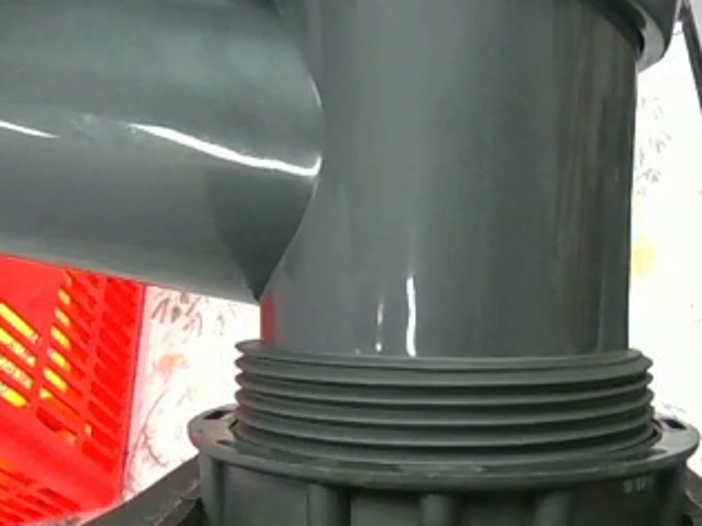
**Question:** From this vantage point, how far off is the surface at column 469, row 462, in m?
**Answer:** 0.090 meters

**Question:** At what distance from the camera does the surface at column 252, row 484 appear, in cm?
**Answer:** 10.0 centimeters

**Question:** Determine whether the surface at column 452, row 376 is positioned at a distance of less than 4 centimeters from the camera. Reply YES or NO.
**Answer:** NO

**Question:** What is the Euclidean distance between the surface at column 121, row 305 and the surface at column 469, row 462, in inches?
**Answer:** 23.4 inches

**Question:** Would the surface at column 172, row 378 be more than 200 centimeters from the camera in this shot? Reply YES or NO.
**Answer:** NO

